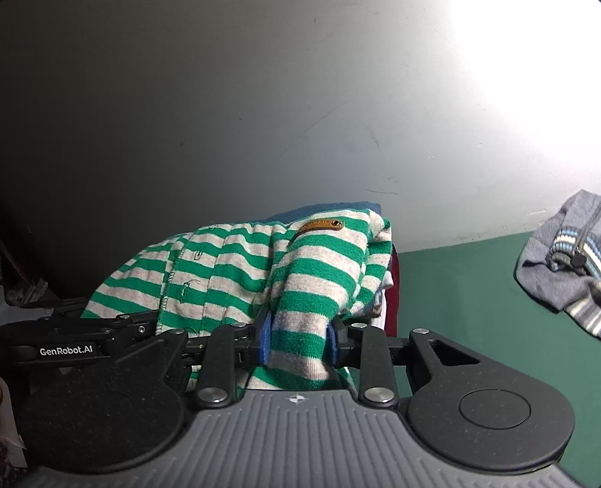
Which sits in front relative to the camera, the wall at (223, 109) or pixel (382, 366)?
pixel (382, 366)
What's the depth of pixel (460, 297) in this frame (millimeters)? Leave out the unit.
391
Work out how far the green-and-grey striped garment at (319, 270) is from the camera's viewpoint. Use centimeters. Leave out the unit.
12.7
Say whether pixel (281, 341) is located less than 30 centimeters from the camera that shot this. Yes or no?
Yes.
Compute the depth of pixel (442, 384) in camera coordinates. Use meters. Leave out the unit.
0.057
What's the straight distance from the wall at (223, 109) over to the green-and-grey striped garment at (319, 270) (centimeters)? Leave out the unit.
42.6
